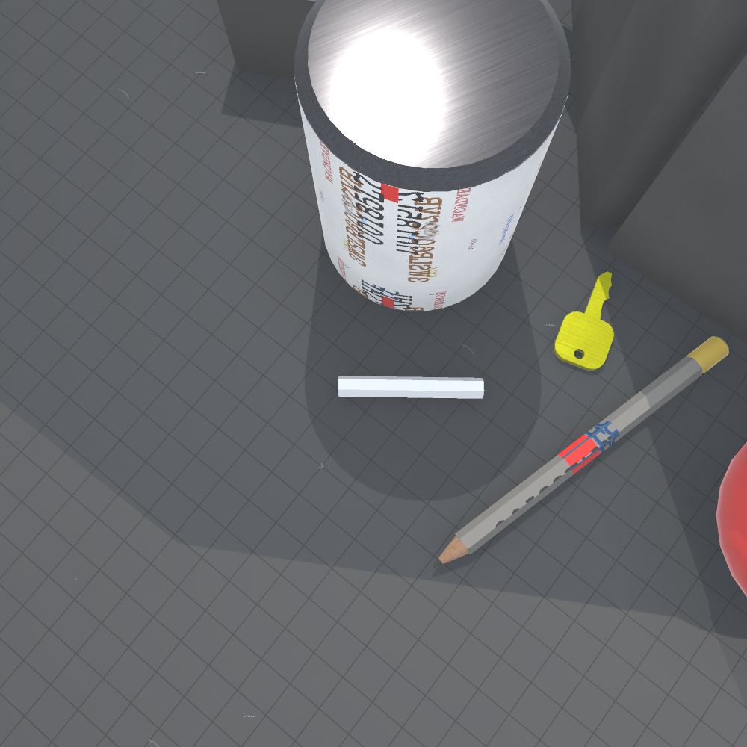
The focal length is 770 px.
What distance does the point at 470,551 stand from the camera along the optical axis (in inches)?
10.80

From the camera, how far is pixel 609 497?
0.284m

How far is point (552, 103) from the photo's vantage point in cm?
19.9

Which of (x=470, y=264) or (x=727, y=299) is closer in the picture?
(x=470, y=264)

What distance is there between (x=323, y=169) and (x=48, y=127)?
0.165m

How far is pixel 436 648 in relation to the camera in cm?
27.3

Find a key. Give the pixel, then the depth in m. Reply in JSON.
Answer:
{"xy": [586, 331], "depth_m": 0.295}

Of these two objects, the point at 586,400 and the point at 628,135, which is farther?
the point at 586,400

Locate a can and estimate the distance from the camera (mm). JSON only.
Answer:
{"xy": [426, 136], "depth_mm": 197}

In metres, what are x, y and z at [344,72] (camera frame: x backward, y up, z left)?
(-0.201, 0.079, 0.008)

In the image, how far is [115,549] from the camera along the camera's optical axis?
28.2 cm

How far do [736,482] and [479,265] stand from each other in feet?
0.356

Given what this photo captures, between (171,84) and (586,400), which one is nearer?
(586,400)

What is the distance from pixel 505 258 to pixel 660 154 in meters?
0.074

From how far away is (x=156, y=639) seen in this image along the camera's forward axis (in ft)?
0.900

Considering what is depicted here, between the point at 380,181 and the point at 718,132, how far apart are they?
3.80 inches

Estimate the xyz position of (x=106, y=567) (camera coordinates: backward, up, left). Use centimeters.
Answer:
(-28.0, -7.1, 9.7)

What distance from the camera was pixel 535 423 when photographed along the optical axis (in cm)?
29.1

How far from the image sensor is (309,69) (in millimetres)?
201
